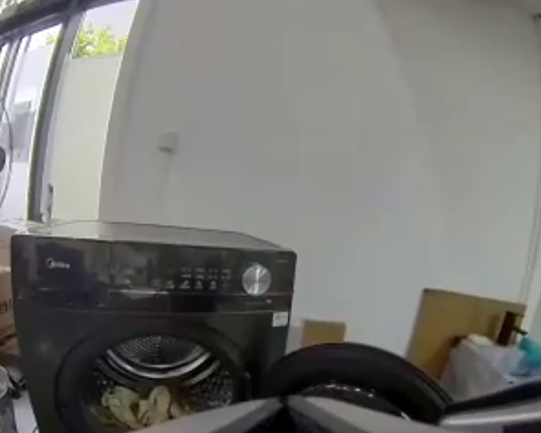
Estimate how far from the lens point (x=118, y=219) is.
a: 730 mm b: 1343 mm
Answer: b
how far is it point (x=160, y=364) to point (x=250, y=384)
a: 1071 mm b: 224 mm c: 490 mm
Answer: c
Tell me how far into the scene point (x=424, y=120) sits, measured from the camera.
a: 1183 mm b: 302 mm c: 153 mm d: 598 mm
Answer: a
What's the camera depth reading for point (x=143, y=400)?
a: 698 mm b: 1097 mm c: 445 mm
Answer: a
Quick one: depth of point (x=250, y=384)?
a: 310 mm b: 1894 mm c: 567 mm d: 1037 mm
Answer: c
What's the z-distance of point (x=160, y=364) from the camera?
a: 466 mm b: 1632 mm c: 3053 mm d: 872 mm
Answer: d
